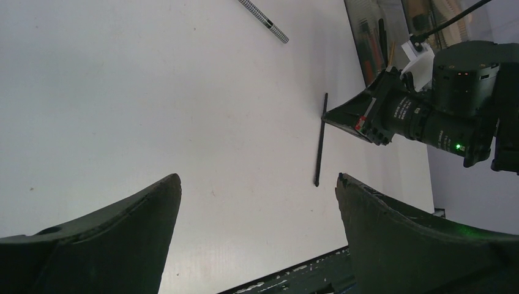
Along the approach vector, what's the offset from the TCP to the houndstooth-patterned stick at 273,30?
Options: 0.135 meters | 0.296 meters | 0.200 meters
0.296 meters
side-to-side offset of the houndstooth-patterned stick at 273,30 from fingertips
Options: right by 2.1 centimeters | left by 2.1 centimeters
right by 2.1 centimeters
